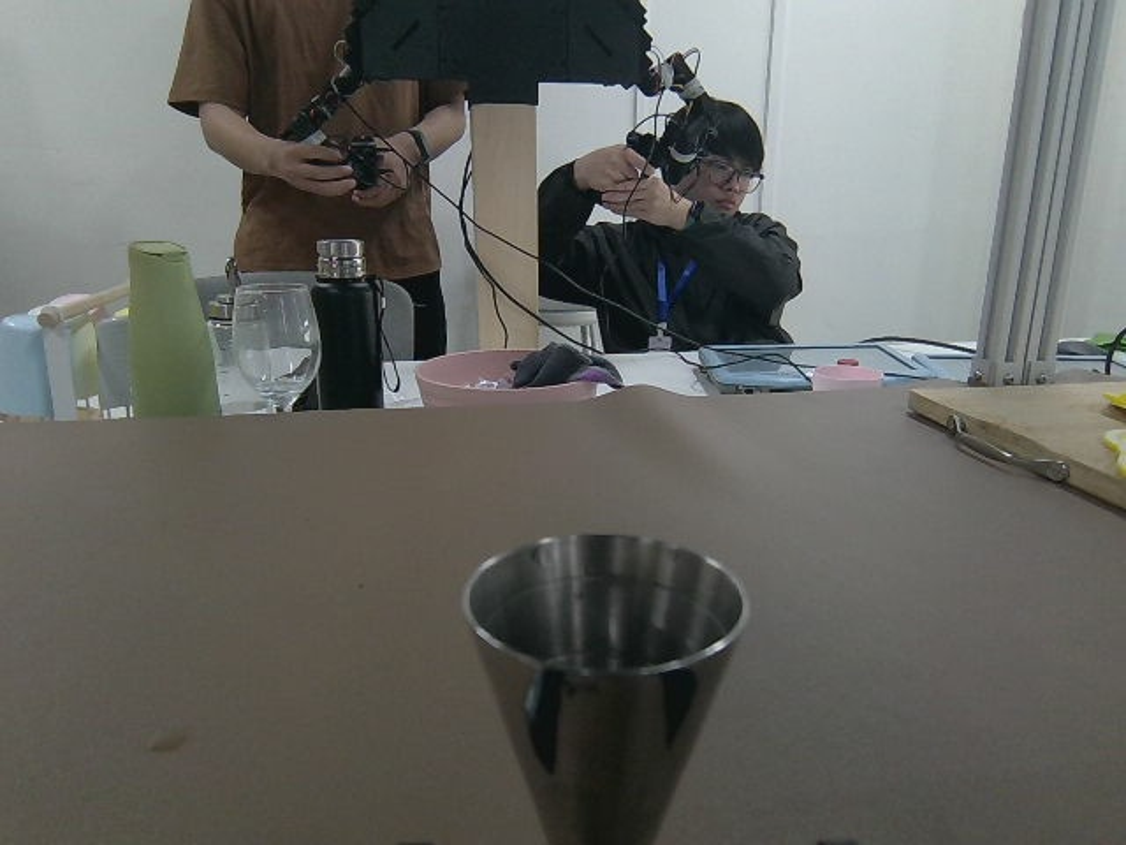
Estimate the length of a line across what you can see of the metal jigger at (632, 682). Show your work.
Physical span ~ 4.8 cm
Edges: (580, 535), (671, 792)
Span in the image = sqrt((671 - 580)**2 + (792 - 535)**2) = 273 px
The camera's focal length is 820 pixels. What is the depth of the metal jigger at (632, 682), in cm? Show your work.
Depth = focal length * physical span / span in the image = 820 * 4.8 / 273 = 14.4 cm
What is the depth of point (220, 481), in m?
0.520
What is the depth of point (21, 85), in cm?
218.0
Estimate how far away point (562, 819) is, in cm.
14.0
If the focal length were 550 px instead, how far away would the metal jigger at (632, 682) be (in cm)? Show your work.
Depth = focal length * physical span / span in the image = 550 * 4.8 / 273 = 9.7 cm
